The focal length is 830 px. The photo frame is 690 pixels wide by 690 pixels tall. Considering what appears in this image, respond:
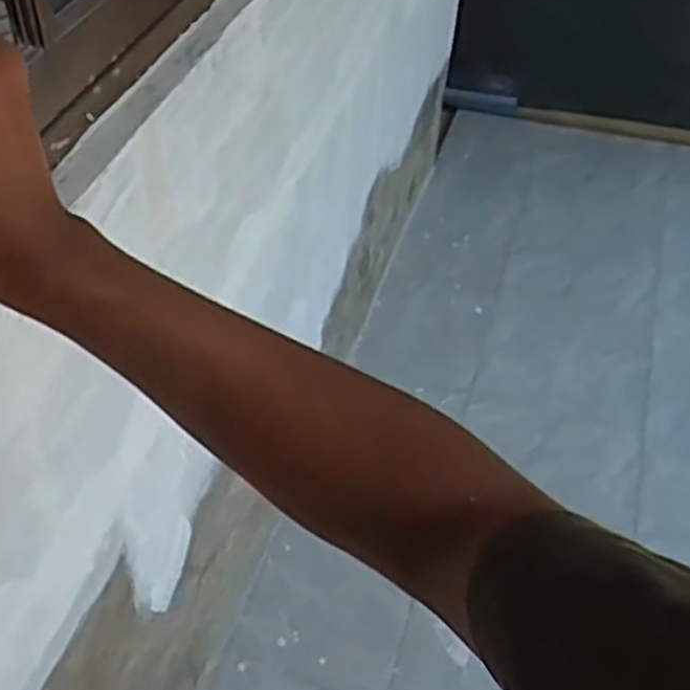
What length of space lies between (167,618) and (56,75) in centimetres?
79.6

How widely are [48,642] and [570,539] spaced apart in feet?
2.175

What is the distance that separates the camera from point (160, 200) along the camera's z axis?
0.779 meters

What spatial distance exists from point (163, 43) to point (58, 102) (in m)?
0.170

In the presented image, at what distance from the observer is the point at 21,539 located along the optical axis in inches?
27.88

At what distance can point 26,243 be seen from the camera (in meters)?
0.316

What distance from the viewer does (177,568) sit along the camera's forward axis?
115.8 centimetres

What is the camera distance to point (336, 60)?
49.41 inches

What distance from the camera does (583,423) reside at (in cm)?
192.0

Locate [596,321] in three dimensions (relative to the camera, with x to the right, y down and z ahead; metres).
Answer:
(0.607, -0.060, 2.121)

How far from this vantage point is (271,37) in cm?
94.4

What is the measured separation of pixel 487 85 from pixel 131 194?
2113 mm

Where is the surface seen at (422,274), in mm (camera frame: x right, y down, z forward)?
(199, -193, 2275)

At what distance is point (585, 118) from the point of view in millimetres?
2593

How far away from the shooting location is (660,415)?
6.527 ft

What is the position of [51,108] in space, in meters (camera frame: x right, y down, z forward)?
(-0.234, -0.188, 0.635)

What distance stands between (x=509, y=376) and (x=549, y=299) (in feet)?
0.887
